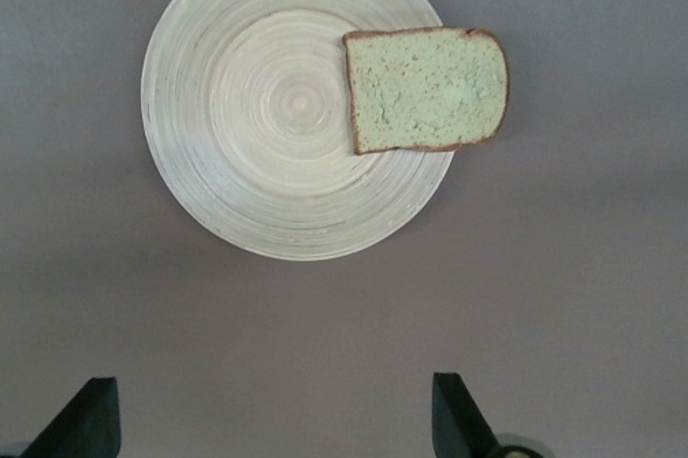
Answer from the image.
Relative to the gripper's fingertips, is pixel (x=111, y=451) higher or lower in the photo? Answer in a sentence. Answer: In the photo, pixel (x=111, y=451) appears lower than the gripper's fingertips.
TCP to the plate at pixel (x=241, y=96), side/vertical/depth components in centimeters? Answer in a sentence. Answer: Head 6.0cm left, 11.8cm up and 37.1cm forward.
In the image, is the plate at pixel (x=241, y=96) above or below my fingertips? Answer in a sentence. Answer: The plate at pixel (x=241, y=96) appears above the fingertips in the image.
